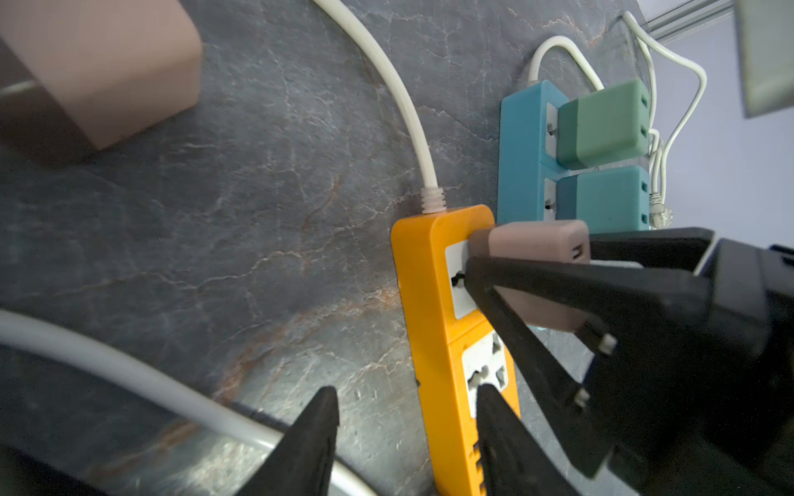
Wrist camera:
Robot, how far forward along the tool axis is the green plug from your fingertips, in mm? Format: JSON
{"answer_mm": 126}
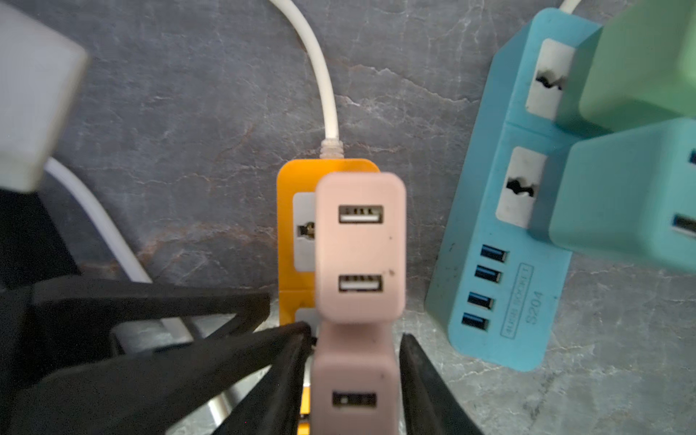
Robot, how far forward along the tool axis is the teal plug at 624,207 from your fingertips, in mm? Format: JSON
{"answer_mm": 6}
